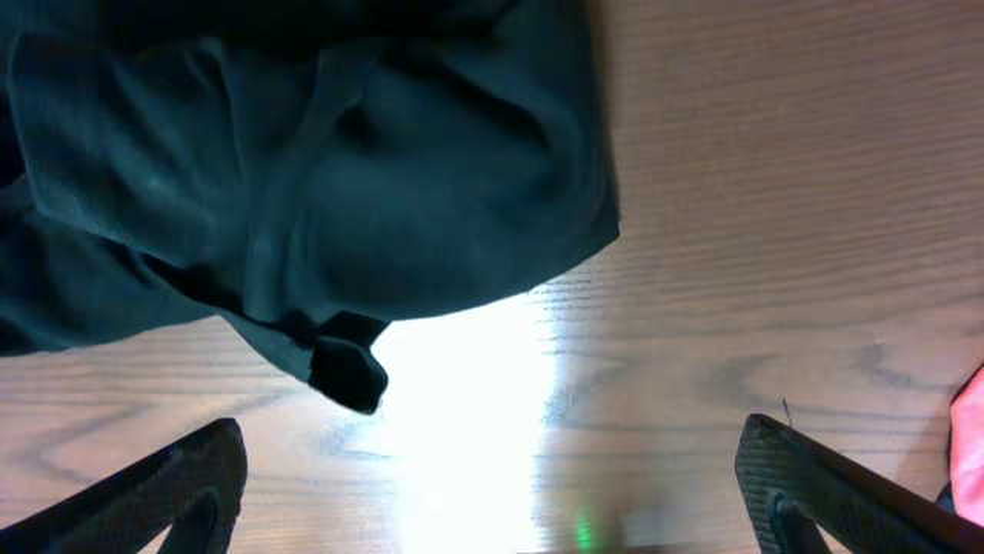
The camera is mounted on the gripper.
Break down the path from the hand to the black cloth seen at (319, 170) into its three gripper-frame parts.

Go 7 centimeters left, 3 centimeters up and 13 centimeters forward.

